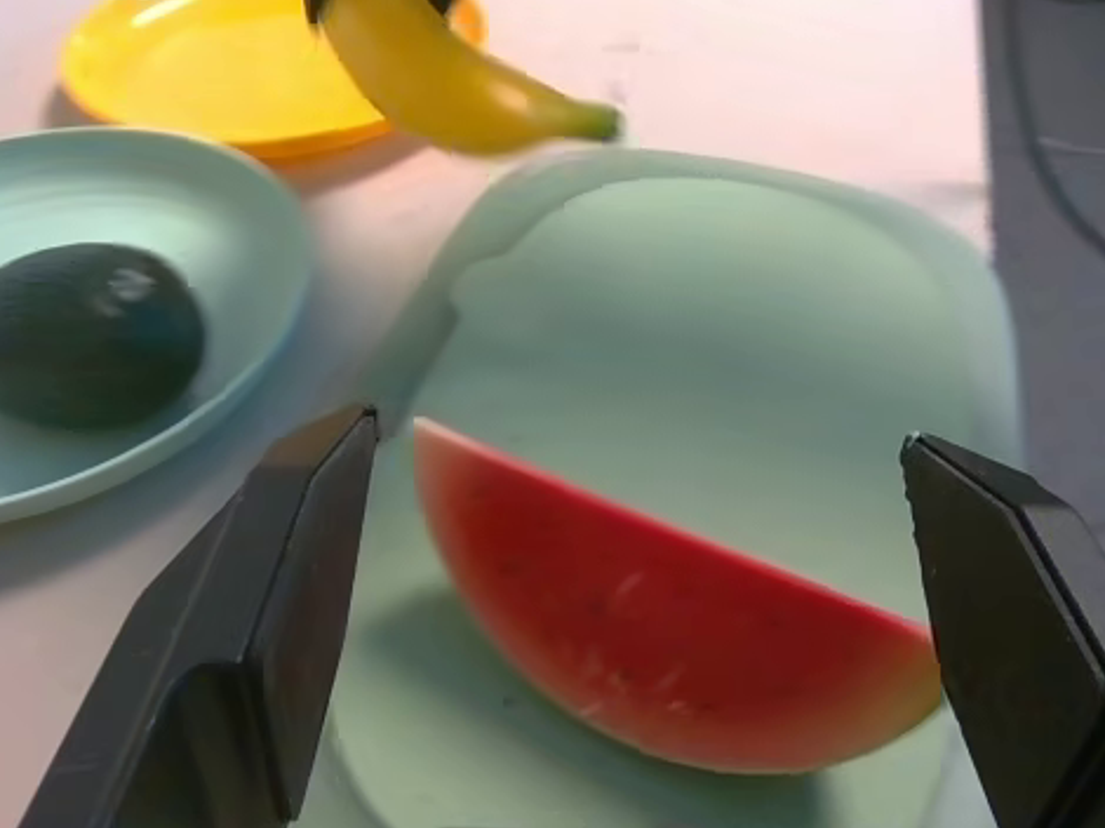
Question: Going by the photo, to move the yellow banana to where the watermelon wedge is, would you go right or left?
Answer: right

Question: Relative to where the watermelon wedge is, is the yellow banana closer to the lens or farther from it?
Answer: farther

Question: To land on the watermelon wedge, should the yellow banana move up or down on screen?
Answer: down

